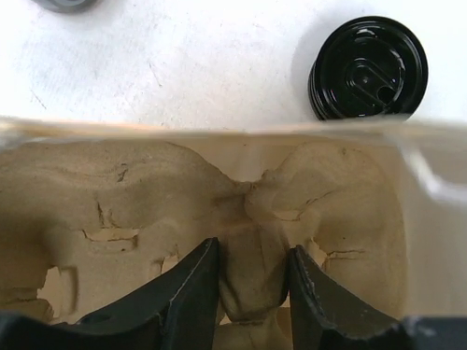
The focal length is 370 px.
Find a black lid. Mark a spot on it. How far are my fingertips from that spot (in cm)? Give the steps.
Where the fingertips would meet: pixel (253, 250), depth ≈ 14.9 cm
Black lid: pixel (371, 66), depth ≈ 29.5 cm
Ahead = object depth - fingertip depth = 29.5 - 14.9 = 14.6 cm
Right of the fingertips ≈ 9.0 cm
Down from the fingertips ≈ -13.1 cm
Straight-line distance = sqrt(ahead^2 + right^2 + down^2) = sqrt(14.6^2 + 9.0^2 + (-13.1)^2) = 21.6 cm
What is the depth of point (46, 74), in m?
0.306
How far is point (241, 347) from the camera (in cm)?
13.9
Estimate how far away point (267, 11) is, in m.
0.321
